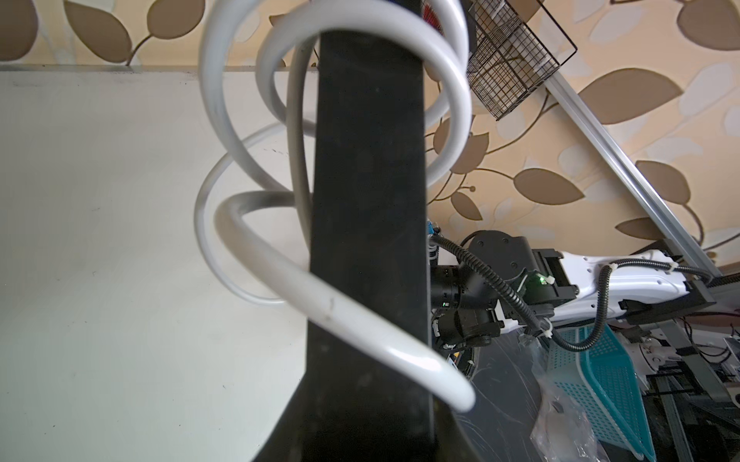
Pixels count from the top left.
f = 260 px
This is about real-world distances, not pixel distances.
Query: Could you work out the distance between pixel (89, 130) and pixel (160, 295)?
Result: The real-world distance between pixel (89, 130) and pixel (160, 295) is approximately 26.6 cm.
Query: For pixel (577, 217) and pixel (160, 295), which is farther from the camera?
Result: In this photo, of pixel (577, 217) and pixel (160, 295), the more distant one is pixel (577, 217).
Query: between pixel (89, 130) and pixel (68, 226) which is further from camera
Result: In this photo, of pixel (89, 130) and pixel (68, 226), the more distant one is pixel (89, 130).
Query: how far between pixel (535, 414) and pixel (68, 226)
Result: The real-world distance between pixel (535, 414) and pixel (68, 226) is approximately 97.3 cm.
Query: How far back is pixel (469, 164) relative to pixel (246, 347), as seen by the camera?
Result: From the viewpoint, pixel (469, 164) is farther than pixel (246, 347) by approximately 35.8 cm.
